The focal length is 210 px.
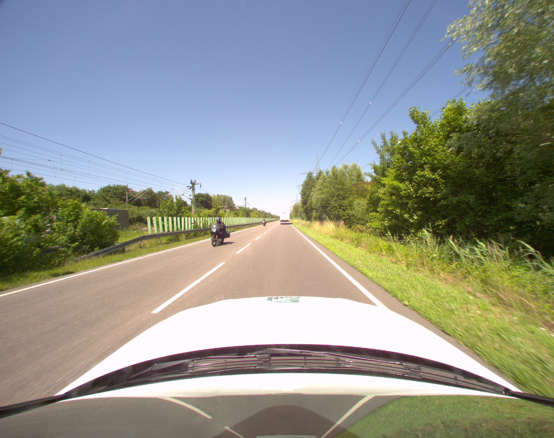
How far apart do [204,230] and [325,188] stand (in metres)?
16.5

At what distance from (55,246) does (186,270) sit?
7.42 meters

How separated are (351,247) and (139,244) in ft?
43.2

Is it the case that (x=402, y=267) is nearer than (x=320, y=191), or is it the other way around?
(x=402, y=267)

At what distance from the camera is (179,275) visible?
5.77m

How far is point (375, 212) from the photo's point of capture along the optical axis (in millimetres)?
16834

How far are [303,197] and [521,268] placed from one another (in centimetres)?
4053

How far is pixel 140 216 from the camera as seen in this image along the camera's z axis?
48.0 meters

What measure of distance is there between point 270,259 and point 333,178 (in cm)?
2168

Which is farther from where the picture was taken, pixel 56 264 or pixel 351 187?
pixel 351 187

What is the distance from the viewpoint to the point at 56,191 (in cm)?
1098

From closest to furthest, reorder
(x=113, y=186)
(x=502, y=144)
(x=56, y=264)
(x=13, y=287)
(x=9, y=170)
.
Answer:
(x=13, y=287), (x=502, y=144), (x=56, y=264), (x=9, y=170), (x=113, y=186)

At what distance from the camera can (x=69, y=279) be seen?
5570 millimetres

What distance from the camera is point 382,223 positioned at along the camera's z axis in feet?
38.9

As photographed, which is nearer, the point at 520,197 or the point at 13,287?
the point at 13,287

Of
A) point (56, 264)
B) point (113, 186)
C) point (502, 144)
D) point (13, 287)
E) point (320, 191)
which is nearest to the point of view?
point (13, 287)

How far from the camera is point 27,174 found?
9485mm

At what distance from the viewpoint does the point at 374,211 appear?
53.0 ft

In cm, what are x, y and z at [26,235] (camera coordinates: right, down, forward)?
(-788, 54, 641)

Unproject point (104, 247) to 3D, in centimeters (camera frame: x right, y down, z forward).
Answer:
(-956, 157, 1126)

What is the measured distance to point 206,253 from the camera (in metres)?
9.62

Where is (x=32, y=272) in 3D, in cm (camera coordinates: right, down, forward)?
(-769, 167, 641)

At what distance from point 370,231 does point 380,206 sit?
3.16 m
